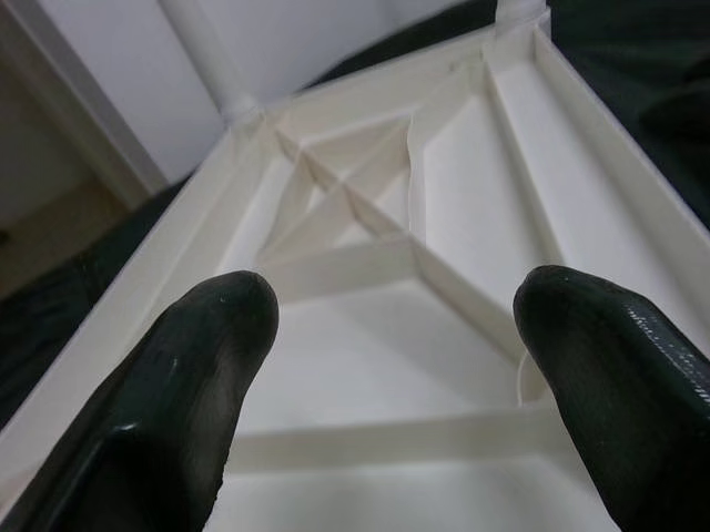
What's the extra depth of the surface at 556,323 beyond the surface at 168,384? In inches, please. 1.0
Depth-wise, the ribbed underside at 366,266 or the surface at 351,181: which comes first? ribbed underside at 366,266
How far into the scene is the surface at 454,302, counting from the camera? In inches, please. 7.4
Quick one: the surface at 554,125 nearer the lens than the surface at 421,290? no
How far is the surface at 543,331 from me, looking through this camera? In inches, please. 3.6
